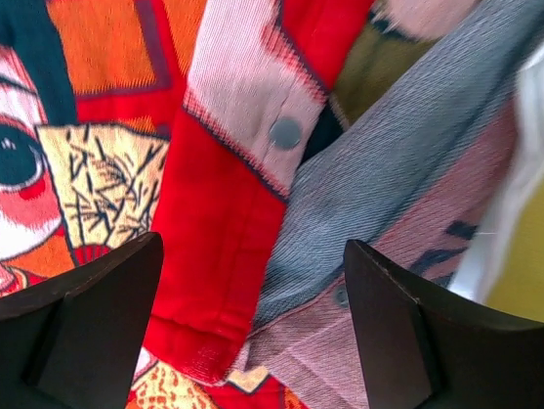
Query: Locate a snap button with one point. If something is missing from the image, reply "NOT_FOUND".
Result: (285, 133)
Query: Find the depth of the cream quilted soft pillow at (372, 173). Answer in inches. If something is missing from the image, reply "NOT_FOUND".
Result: NOT_FOUND
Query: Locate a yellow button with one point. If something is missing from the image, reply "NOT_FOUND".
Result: NOT_FOUND
